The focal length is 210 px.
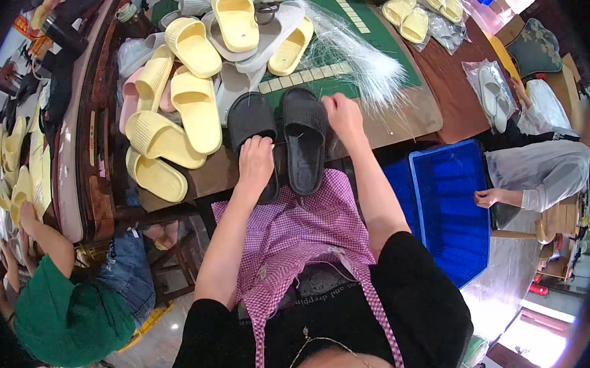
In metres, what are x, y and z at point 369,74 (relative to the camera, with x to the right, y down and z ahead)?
(0.215, -0.312, 0.504)

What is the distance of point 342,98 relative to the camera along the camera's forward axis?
0.40 meters

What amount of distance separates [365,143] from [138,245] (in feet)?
2.46

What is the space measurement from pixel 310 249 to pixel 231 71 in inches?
20.12

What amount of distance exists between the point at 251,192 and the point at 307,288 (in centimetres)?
21.2

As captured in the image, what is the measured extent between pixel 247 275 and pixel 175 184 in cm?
29.3

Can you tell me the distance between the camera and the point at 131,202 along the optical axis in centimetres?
46.8

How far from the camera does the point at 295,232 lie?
1.680 feet

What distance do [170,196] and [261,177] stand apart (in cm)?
26.6

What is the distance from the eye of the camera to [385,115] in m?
0.52

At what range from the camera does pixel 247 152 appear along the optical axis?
42.0 cm

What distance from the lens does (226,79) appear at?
19.56 inches

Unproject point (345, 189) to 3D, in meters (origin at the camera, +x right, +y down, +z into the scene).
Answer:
(0.134, 0.014, 0.533)

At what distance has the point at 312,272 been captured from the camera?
312 mm

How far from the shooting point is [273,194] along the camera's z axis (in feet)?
1.62

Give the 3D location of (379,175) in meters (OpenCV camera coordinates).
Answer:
(0.166, -0.017, 0.386)

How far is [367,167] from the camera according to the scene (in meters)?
0.39

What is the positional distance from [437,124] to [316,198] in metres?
0.46
